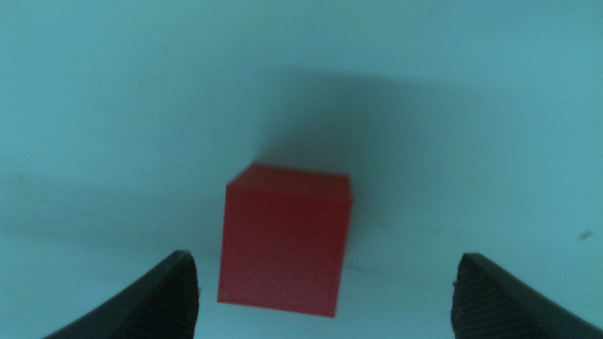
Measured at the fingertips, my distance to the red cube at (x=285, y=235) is 45 mm.
